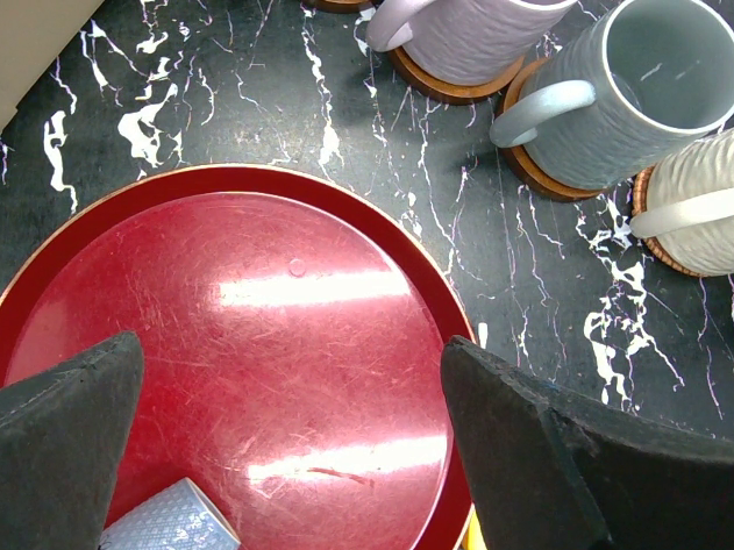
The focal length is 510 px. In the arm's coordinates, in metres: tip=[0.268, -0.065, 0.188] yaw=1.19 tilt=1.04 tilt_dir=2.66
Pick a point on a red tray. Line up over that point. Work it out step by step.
Red tray: pixel (280, 297)
Spot straight below the gripper: (245, 352)
Offset right in the image ≈ 0.021 m
Offset up in the image ≈ 0.035 m
Image right, in the arm's axes = (cos(yaw), sin(yaw)) = (cos(1.19), sin(1.19)) = (0.372, 0.928)
Image up, in the arm's axes = (-sin(yaw), cos(yaw)) = (-0.928, 0.372)
Move = offset right * image right + offset up * image up = 0.021 * (0.372, 0.928) + 0.035 * (-0.928, 0.372) = (-0.025, 0.033) m
Target = tip + move = (0.268, -0.065) + (-0.025, 0.033) = (0.243, -0.032) m
Length of the move = sqrt((-0.025)^2 + 0.033^2) = 0.041 m
Lined up to begin with (within 0.02 m)? 0.041 >= 0.02, so no
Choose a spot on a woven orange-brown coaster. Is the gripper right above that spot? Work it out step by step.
Woven orange-brown coaster: pixel (453, 93)
Spot straight below the gripper: (245, 352)
Offset right in the image ≈ 0.142 m
Offset up in the image ≈ 0.183 m
Image right, in the arm's axes = (cos(yaw), sin(yaw)) = (cos(1.19), sin(1.19)) = (0.372, 0.928)
Image up, in the arm's axes = (-sin(yaw), cos(yaw)) = (-0.928, 0.372)
Move = offset right * image right + offset up * image up = 0.142 * (0.372, 0.928) + 0.183 * (-0.928, 0.372) = (-0.117, 0.200) m
Target = tip + move = (0.268, -0.065) + (-0.117, 0.200) = (0.151, 0.135) m
Length of the move = sqrt((-0.117)^2 + 0.200^2) = 0.232 m
Lined up (within 0.02 m)? 0.232 >= 0.02, so no
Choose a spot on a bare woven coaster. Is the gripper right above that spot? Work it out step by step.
Bare woven coaster: pixel (661, 252)
Spot straight below the gripper: (245, 352)
Offset right in the image ≈ 0.307 m
Offset up in the image ≈ 0.075 m
Image right, in the arm's axes = (cos(yaw), sin(yaw)) = (cos(1.19), sin(1.19)) = (0.372, 0.928)
Image up, in the arm's axes = (-sin(yaw), cos(yaw)) = (-0.928, 0.372)
Move = offset right * image right + offset up * image up = 0.307 * (0.372, 0.928) + 0.075 * (-0.928, 0.372) = (0.045, 0.313) m
Target = tip + move = (0.268, -0.065) + (0.045, 0.313) = (0.313, 0.248) m
Length of the move = sqrt(0.045^2 + 0.313^2) = 0.316 m
Lined up (within 0.02 m)? 0.316 >= 0.02, so no
